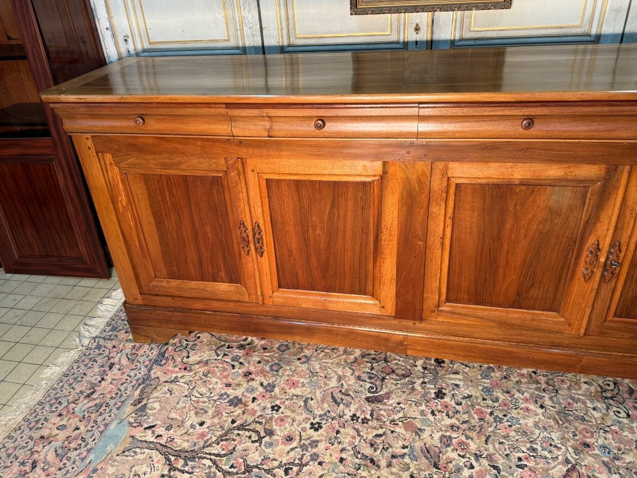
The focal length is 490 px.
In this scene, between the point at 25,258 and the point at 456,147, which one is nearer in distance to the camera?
the point at 456,147

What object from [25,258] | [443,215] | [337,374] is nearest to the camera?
[443,215]

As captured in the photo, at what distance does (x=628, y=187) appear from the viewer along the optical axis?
142 cm

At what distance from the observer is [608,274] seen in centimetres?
155

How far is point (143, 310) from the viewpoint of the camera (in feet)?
6.65

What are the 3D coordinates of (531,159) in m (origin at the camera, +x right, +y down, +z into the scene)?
(0.62, -0.23, 1.42)

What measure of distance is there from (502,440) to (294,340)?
83cm

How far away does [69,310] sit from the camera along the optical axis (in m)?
2.30

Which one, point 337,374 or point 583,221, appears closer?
point 583,221

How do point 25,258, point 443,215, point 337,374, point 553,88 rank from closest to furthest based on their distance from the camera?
point 553,88 < point 443,215 < point 337,374 < point 25,258

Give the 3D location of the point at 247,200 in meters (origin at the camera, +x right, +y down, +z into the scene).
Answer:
(-0.25, -0.13, 1.69)

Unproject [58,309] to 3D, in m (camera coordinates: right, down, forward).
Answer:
(-1.24, 0.33, 2.31)

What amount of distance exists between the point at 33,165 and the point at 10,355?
2.83 feet

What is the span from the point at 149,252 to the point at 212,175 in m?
0.46

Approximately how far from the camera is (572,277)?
1591mm

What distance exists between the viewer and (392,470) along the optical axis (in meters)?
1.54

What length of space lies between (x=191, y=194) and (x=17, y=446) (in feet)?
3.43

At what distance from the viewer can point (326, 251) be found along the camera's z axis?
173cm

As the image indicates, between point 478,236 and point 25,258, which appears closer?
point 478,236

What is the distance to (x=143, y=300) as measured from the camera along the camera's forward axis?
201 cm

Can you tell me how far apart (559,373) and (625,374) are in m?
0.21

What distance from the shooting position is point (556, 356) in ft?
5.69

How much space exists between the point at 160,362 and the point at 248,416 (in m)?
0.48
